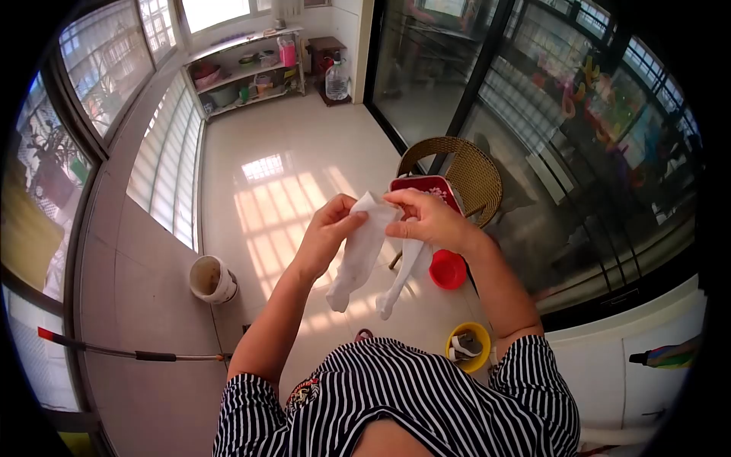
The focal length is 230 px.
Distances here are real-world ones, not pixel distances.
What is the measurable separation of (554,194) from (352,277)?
2275 millimetres

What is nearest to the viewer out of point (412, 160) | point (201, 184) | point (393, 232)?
point (393, 232)

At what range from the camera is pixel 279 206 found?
1.603m

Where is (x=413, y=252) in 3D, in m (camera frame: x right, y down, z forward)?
(0.088, 0.026, 0.350)

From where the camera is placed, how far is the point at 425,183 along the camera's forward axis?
1.235 metres

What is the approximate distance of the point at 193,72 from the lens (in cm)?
126.7

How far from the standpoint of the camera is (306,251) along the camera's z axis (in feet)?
1.038

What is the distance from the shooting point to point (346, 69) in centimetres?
178.8

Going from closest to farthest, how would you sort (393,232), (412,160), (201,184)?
(393,232), (412,160), (201,184)

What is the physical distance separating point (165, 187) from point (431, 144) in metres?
1.618

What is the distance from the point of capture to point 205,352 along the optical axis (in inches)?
43.24

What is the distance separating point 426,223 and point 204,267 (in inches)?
55.05

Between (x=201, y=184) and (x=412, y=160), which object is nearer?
(x=412, y=160)

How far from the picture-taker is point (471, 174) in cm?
107.8

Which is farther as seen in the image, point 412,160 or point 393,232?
point 412,160

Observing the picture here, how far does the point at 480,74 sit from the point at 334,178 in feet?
4.022

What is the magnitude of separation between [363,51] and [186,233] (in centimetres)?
199.3

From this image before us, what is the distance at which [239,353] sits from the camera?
287 millimetres

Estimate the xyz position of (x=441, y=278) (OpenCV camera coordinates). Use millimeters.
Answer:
(533, 263, 1373)

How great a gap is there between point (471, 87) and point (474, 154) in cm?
36.3

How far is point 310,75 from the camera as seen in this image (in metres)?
2.012

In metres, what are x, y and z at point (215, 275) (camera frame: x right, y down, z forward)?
(-0.932, 0.260, 1.339)
